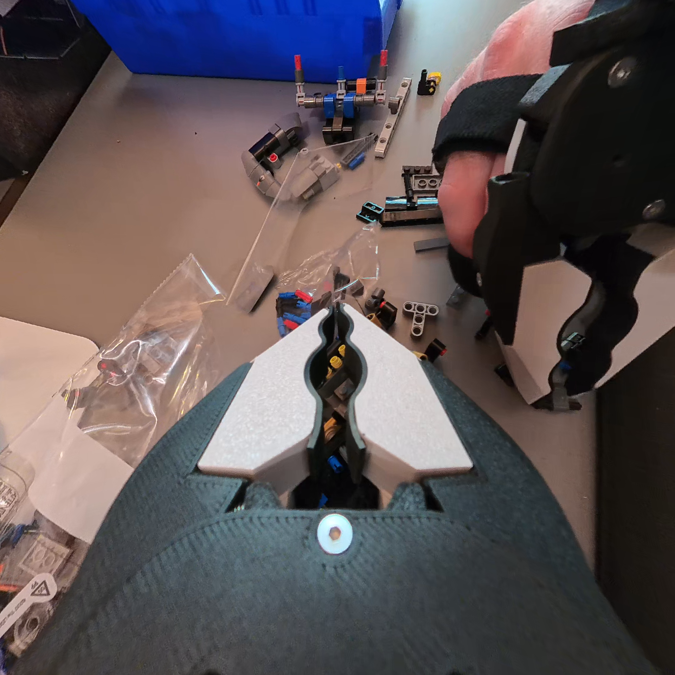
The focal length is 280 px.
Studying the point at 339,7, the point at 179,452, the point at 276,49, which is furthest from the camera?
the point at 276,49

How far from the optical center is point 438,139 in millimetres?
117

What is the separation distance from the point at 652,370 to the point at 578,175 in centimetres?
13.4

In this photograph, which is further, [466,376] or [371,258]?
[371,258]

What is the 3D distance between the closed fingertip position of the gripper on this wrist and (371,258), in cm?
8.0

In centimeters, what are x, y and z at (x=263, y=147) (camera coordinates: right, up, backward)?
(-6.2, 16.0, -23.8)

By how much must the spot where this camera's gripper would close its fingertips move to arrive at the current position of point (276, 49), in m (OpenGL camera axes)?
(-0.054, 0.241, -0.101)

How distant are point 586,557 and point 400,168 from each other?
0.280 m

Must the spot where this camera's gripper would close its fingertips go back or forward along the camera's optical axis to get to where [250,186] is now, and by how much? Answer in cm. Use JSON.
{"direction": "forward", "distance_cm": 9.6}

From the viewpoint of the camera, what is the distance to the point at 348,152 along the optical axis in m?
0.240

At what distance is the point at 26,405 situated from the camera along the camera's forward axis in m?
0.209

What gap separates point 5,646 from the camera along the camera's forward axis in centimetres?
14.4

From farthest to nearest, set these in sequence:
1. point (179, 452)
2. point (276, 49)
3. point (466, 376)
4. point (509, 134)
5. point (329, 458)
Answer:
point (276, 49), point (466, 376), point (329, 458), point (509, 134), point (179, 452)

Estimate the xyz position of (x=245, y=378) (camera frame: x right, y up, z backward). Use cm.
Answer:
(-2.9, -1.3, -8.9)

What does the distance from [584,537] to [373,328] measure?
16.4 cm

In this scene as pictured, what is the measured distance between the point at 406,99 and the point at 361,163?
0.079 m

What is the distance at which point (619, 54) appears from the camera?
0.067 metres

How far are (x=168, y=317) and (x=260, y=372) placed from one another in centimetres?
13.1

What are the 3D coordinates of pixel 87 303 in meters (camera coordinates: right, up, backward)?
(-0.205, 0.028, -0.233)

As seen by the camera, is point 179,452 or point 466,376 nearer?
point 179,452

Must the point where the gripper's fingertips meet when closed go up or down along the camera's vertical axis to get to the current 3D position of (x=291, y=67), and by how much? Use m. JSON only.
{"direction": "up", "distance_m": 0.238}

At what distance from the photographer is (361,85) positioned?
235mm

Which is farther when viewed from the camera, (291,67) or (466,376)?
(291,67)

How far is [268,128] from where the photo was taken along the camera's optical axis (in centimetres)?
26.6

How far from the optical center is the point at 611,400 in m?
0.157

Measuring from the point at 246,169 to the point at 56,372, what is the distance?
217mm

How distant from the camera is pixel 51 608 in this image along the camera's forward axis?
148mm
